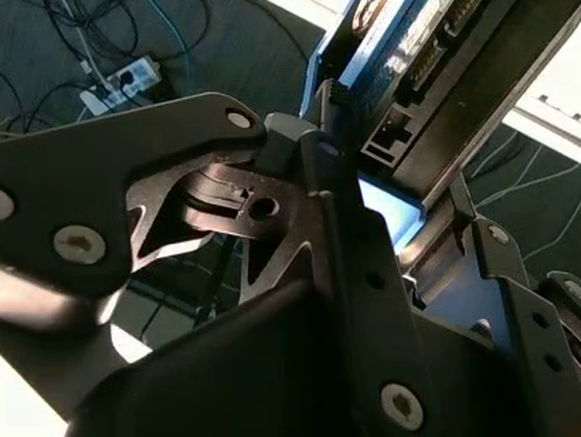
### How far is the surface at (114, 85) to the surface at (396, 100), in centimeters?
147.7 cm

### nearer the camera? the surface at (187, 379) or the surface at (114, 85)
the surface at (187, 379)

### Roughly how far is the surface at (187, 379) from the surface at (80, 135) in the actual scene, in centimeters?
4.3 cm

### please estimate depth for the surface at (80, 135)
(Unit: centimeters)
8.8 cm

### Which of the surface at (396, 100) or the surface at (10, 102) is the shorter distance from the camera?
the surface at (396, 100)

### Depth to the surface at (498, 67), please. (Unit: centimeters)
12.1 cm

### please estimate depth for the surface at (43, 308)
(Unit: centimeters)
6.9 cm

